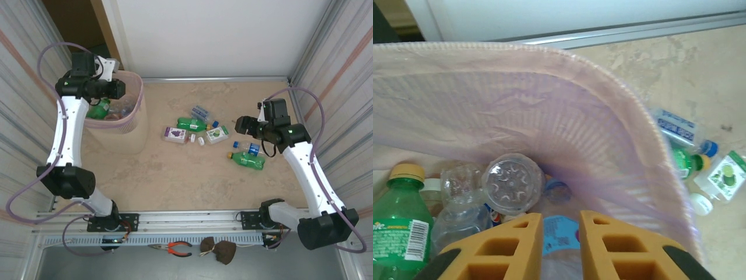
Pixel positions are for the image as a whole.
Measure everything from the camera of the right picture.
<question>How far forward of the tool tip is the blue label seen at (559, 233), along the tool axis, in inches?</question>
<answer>2.2in.</answer>
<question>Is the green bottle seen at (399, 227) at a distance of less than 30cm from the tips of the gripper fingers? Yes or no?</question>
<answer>Yes.</answer>
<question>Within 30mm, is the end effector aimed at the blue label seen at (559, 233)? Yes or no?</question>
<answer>No.</answer>
